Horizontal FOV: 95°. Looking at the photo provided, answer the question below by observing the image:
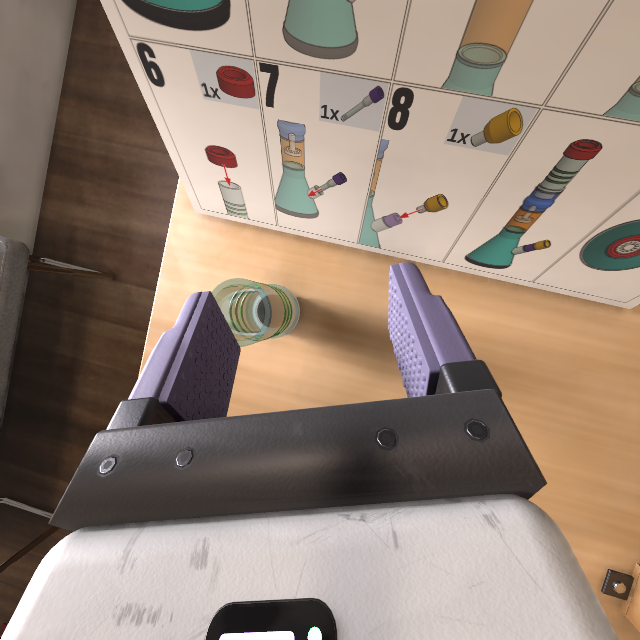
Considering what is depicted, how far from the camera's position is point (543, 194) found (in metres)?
0.20

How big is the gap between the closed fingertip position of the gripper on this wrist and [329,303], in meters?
0.17

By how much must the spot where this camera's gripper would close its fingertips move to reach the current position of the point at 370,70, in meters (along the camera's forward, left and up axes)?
(0.030, -0.034, 0.133)

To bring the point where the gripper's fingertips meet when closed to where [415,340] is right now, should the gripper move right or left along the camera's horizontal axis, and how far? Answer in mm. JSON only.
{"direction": "right", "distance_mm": 35}

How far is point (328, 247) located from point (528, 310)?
0.20 meters

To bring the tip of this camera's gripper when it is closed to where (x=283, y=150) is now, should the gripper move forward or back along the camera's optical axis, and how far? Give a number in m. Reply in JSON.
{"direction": "forward", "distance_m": 0.084}

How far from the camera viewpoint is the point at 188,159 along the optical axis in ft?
0.80

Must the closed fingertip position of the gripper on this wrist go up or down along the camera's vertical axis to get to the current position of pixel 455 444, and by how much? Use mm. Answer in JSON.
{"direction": "down", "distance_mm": 28}

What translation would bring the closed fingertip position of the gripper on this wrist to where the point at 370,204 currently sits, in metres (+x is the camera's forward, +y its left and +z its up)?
(0.106, -0.047, 0.090)

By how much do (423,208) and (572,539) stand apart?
0.34 meters

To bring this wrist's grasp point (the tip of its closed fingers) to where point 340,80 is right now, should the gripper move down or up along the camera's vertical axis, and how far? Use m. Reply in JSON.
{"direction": "up", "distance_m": 0.134}

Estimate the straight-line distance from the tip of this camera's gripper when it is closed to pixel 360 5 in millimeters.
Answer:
148

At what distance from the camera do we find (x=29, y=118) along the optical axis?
1.11 m

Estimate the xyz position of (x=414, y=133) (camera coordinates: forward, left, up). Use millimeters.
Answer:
(183, -59, 116)

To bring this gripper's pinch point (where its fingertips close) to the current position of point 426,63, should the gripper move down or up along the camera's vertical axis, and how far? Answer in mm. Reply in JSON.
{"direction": "up", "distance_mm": 129}

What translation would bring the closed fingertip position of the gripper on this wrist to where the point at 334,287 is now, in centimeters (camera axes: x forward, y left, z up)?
(16.4, -2.1, 2.9)

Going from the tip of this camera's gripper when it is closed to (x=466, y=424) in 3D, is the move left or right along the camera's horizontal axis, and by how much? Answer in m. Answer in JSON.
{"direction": "right", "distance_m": 0.036}

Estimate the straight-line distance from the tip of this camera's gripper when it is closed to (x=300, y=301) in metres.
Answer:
0.17

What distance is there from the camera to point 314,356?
0.30 meters
